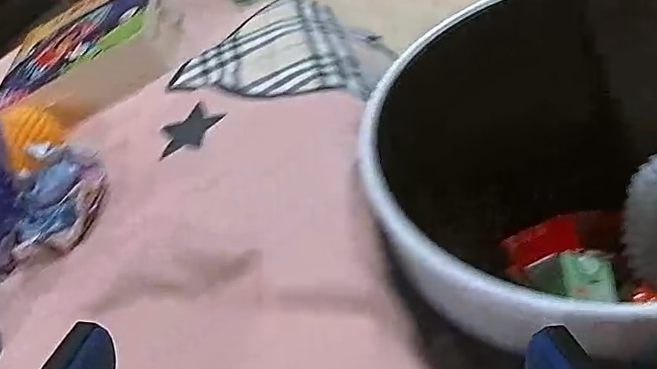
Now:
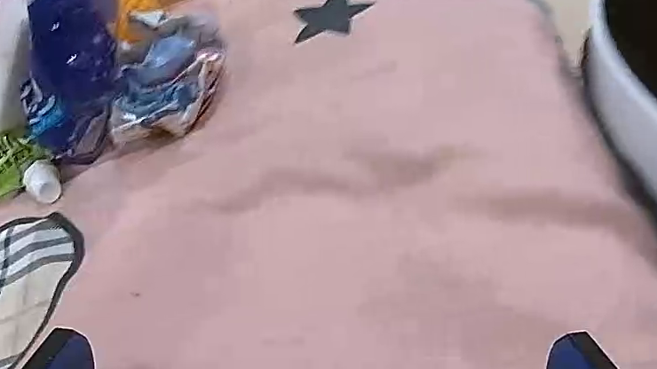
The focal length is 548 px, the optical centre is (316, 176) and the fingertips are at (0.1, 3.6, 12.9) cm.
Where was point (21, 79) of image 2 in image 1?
out of view
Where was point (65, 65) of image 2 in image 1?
out of view
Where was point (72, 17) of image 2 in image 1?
out of view
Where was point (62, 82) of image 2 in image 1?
out of view
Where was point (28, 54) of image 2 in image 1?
out of view
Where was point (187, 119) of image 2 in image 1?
[74, 235]
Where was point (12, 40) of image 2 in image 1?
out of view
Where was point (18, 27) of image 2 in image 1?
out of view
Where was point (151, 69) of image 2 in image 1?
[42, 194]
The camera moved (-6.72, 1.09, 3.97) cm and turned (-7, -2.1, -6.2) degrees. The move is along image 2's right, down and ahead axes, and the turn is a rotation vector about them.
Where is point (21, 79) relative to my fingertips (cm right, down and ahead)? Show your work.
In image 1: out of view, so can't triangulate
Estimated depth ~ 26.1 cm
Right of the camera ~ -15.9 cm
Down from the camera ~ -5.2 cm
From the fingertips = (right, down, depth) - fingertips = (-15.9, -5.2, 26.1) - (0.1, 3.6, 12.9) = (-16.0, -8.8, 13.2) cm
Between the fingers? no
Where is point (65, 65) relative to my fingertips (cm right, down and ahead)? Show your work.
In image 1: out of view, so can't triangulate
Estimated depth ~ 23.6 cm
Right of the camera ~ -11.9 cm
Down from the camera ~ -5.3 cm
From the fingertips = (right, down, depth) - fingertips = (-11.9, -5.3, 23.6) - (0.1, 3.6, 12.9) = (-12.0, -8.9, 10.7) cm
Between the fingers? no
